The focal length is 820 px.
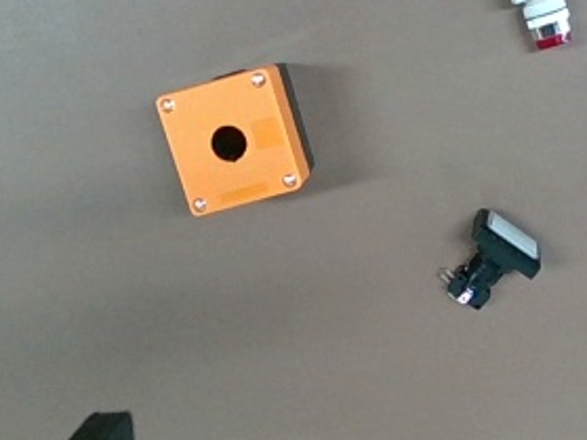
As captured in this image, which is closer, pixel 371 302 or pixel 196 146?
pixel 196 146

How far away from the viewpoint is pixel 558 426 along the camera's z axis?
0.59m

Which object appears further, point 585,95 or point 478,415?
point 478,415

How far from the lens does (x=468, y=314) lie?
0.58 m

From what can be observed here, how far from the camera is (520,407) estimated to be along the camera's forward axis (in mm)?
588

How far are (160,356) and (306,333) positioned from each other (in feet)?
0.34

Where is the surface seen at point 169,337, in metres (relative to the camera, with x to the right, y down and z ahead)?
(-0.085, 0.081, 0.614)

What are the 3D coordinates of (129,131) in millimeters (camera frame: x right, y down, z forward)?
(-110, -61, 579)

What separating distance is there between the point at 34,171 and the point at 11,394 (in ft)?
0.54

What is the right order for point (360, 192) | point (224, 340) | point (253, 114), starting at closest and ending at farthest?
point (253, 114) → point (360, 192) → point (224, 340)

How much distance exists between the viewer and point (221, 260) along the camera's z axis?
59.3 cm

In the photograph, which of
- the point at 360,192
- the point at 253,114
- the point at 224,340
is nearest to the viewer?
the point at 253,114

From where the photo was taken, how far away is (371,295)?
22.94 inches

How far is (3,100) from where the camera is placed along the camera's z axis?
1.926ft

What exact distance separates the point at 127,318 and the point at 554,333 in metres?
0.30

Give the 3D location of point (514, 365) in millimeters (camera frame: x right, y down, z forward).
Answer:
(157, 104, 580)

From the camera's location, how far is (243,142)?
1.700 feet

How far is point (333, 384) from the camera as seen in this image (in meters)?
0.60

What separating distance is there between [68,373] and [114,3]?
10.46 inches

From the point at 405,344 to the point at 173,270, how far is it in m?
0.17

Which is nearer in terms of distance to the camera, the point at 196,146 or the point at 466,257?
the point at 196,146

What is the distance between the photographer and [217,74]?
0.56 meters

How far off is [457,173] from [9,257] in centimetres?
31.8
